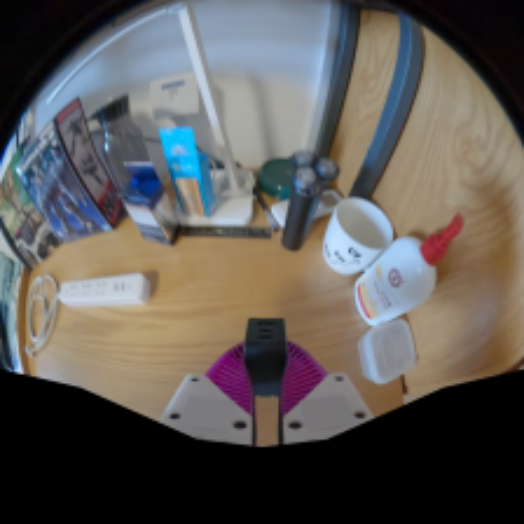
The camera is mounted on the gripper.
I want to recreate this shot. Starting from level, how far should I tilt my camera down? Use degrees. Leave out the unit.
60

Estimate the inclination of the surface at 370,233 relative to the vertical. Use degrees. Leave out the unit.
72

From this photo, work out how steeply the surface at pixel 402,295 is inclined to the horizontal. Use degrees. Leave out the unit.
90

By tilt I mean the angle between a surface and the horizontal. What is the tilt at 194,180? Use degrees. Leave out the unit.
89

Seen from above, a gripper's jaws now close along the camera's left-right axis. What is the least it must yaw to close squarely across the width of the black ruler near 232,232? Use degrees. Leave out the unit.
85

